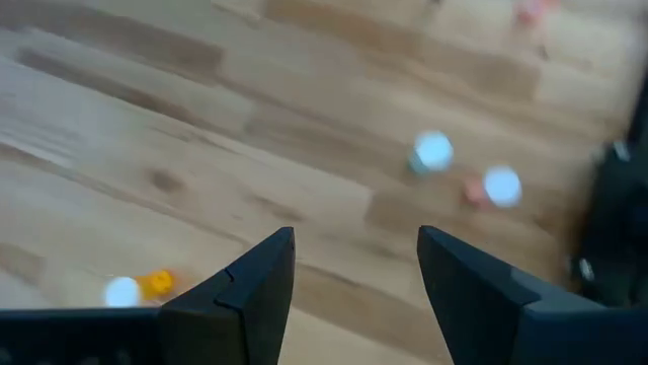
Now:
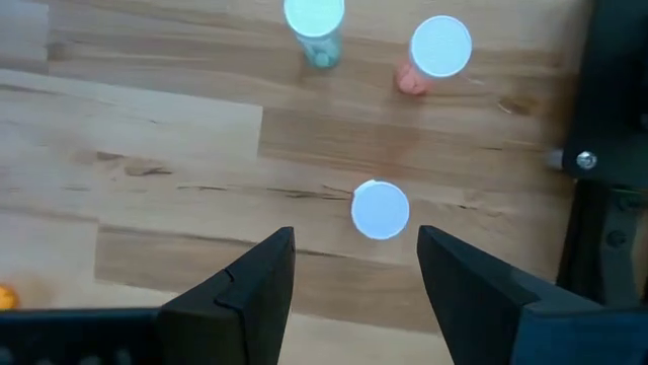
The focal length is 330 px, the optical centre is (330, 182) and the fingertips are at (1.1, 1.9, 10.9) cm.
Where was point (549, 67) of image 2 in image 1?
[566, 202]
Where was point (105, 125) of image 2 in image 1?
[265, 179]
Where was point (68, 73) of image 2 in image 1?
[253, 143]
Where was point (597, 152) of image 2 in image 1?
[592, 262]
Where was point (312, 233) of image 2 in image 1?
[392, 283]
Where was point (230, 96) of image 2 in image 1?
[354, 179]
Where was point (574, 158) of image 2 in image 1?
[577, 262]
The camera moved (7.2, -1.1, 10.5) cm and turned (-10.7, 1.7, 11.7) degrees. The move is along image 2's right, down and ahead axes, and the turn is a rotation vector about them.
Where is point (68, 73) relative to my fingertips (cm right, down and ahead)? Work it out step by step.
Same point in image 1: (253, 143)
Lens distortion: small
Without the rotation = (253, 143) rotated by (10.7, -1.7, -11.7) degrees = (227, 97)
Parallax in x = 227 − 68 = 159 px
Pixels from centre = 227 − 330 = -103 px
Depth = (focal length × move right − pixels from centre × move ahead) ÷ parallax = (330 × 7.2 − (-103) × 10.5) ÷ 159 = (2376 − (-1081.5)) ÷ 159 = 3457.5 ÷ 159 = 21.7 cm
Right of the camera ≈ -17.5 cm
Down from the camera ≈ -7.3 cm
Offset = (right, down, depth) − fingertips = (-17.5, -7.3, 21.7) − (1.1, 1.9, 10.9) = (-18.6, -9.2, 10.8) cm
Between the fingers? no
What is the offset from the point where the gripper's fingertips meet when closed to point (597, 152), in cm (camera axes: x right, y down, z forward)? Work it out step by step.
Same point in image 1: (592, 262)
Lens distortion: small, but the point shifts too little to triangulate reliably
Estimated depth ≈ 18.0 cm
Right of the camera ≈ 14.8 cm
Down from the camera ≈ -1.7 cm
Offset = (right, down, depth) − fingertips = (14.8, -1.7, 18.0) − (1.1, 1.9, 10.9) = (13.7, -3.6, 7.1) cm
Between the fingers? no
